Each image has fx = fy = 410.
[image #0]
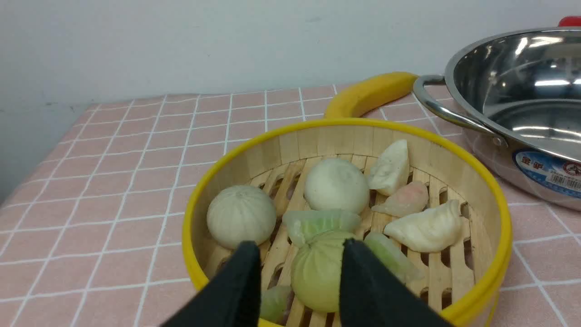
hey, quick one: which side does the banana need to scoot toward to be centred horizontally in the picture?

left

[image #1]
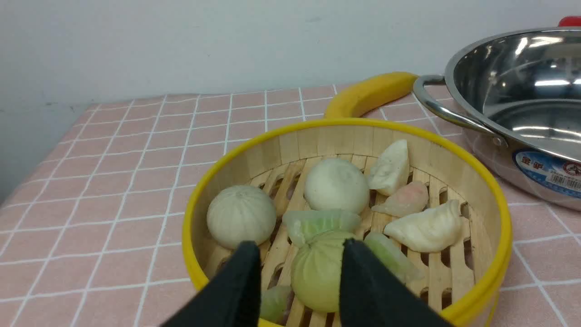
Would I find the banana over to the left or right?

right

